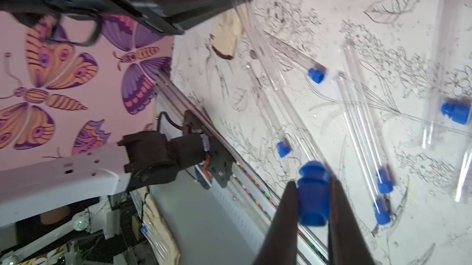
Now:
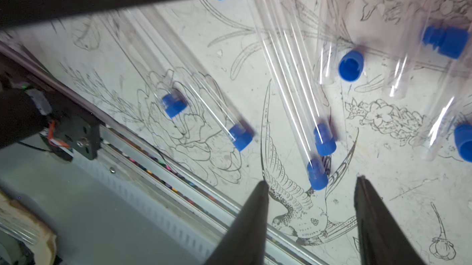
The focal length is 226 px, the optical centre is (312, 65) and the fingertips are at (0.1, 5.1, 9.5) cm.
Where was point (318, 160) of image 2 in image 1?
[382, 202]
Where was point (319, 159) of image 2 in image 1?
[383, 201]
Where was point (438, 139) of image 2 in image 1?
[469, 188]
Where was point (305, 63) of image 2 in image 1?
[369, 124]
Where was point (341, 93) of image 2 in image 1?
[393, 147]
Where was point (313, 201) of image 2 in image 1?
[377, 242]
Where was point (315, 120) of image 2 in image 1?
[377, 166]
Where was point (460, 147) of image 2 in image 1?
out of view
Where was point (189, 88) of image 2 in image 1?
[294, 138]
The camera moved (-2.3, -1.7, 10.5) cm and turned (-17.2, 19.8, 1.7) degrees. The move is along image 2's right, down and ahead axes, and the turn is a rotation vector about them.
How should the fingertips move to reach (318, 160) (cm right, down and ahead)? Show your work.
Same point in image 1: (382, 202)
Lens distortion: small, but non-square pixels can throw off triangulation
Estimated depth: about 19.0 cm
Right of the camera: about 0.5 cm
Down from the camera: about 7.5 cm
From the fingertips = (right, down, depth) - fingertips = (0.5, 7.5, 19.0) - (0.1, 5.1, 9.5) = (0.4, 2.4, 9.5) cm
Between the fingers? no
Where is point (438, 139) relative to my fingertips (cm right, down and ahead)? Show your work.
Same point in image 1: (469, 188)
Lens distortion: small
Corrected for the turn = (469, 188) rotated by (17.2, -19.8, -1.7) degrees = (365, 97)
Shift in x = 365 - 438 = -73 px
Pixels from centre = 365 - 312 = 53 px
Depth = (focal length * move right - pixels from centre * move ahead) / shift = (226 * (-2.3) - 53 * 10.5) / (-73) = (-519.8 - 556.5) / (-73) = -1076.3 / (-73) = 14.7 cm
Right of the camera: about 8.1 cm
Down from the camera: about 4.5 cm
From the fingertips = (right, down, depth) - fingertips = (8.1, 4.5, 14.7) - (0.1, 5.1, 9.5) = (8.0, -0.6, 5.2) cm
Between the fingers? no
